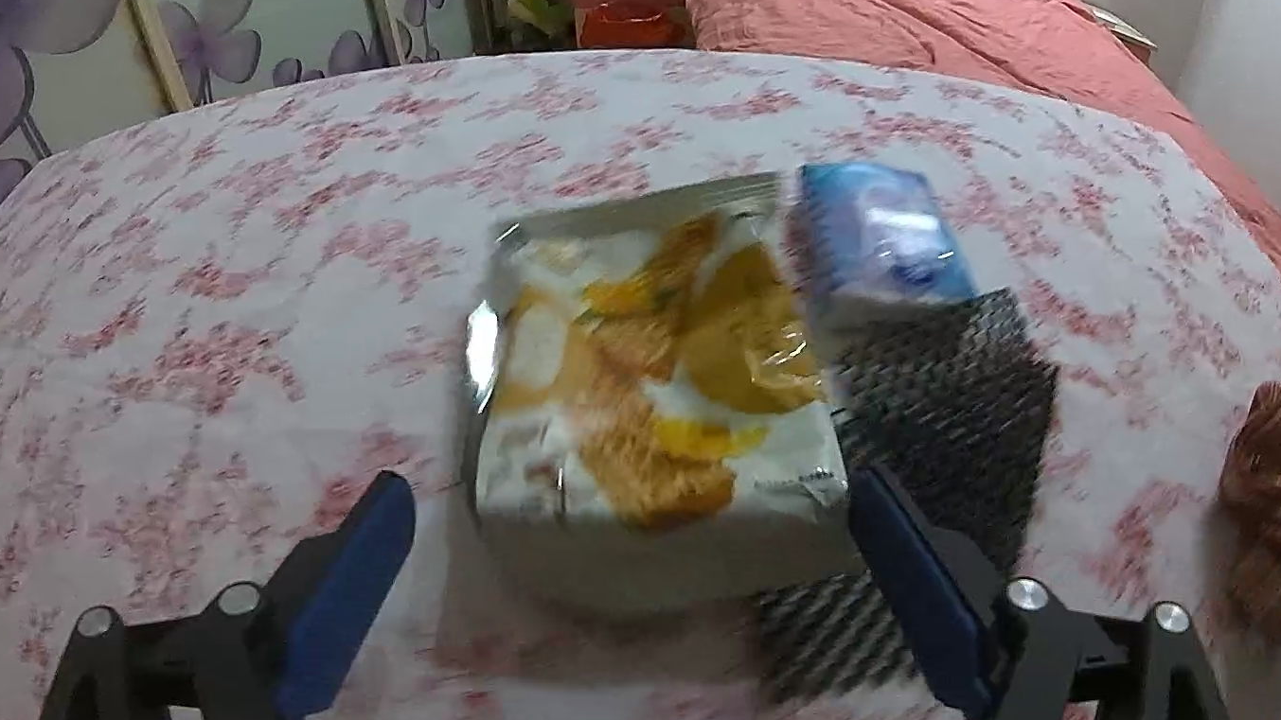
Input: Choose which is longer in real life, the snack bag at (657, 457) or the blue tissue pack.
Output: The snack bag
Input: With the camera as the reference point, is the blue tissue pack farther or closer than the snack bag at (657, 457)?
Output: Farther
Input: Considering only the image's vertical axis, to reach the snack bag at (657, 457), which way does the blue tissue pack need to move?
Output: Down
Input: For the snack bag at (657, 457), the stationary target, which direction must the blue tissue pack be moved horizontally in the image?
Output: Left
